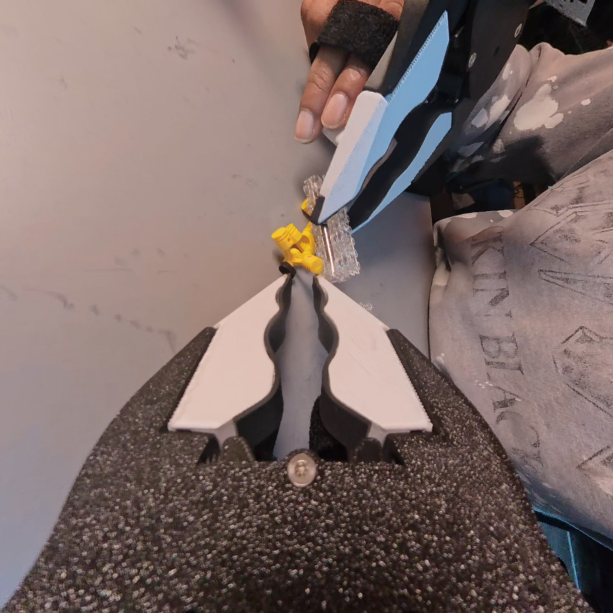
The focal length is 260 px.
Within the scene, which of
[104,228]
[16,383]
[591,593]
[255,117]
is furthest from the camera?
[591,593]

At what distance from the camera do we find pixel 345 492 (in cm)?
4.9

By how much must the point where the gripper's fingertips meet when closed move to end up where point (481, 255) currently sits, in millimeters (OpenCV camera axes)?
(182, -39, 115)

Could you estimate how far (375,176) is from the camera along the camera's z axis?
0.17 metres

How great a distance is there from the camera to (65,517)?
0.08 meters

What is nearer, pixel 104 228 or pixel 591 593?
pixel 104 228

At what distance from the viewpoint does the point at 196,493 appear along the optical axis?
4.8cm

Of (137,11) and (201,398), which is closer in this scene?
(201,398)

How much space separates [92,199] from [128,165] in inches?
0.90

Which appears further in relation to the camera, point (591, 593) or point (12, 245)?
point (591, 593)

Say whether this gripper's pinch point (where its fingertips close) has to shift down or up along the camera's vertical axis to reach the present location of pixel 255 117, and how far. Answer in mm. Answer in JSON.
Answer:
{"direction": "up", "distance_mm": 107}

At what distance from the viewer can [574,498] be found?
0.644 ft

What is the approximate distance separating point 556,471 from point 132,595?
0.29 meters

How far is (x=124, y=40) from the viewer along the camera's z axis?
0.391ft

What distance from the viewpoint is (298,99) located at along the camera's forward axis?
0.650 ft

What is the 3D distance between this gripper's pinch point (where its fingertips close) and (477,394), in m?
0.21

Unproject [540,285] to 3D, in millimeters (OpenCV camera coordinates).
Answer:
(205, -18, 226)

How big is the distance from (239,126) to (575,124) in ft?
1.12

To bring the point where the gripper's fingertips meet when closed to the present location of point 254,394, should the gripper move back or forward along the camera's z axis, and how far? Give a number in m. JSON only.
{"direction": "back", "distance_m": 0.081}

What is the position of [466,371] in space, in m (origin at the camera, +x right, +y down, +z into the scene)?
(0.158, 0.064, 0.253)

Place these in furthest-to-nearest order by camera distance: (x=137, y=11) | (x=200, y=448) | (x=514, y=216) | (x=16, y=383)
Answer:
(x=514, y=216), (x=137, y=11), (x=16, y=383), (x=200, y=448)

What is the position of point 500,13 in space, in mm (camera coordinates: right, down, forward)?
(95, -144, 126)

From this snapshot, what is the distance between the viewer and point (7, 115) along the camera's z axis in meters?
0.09

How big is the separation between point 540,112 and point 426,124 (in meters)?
0.24

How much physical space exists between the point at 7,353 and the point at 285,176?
0.16 meters

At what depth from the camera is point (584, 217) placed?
21.7 centimetres

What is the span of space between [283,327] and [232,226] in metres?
0.07
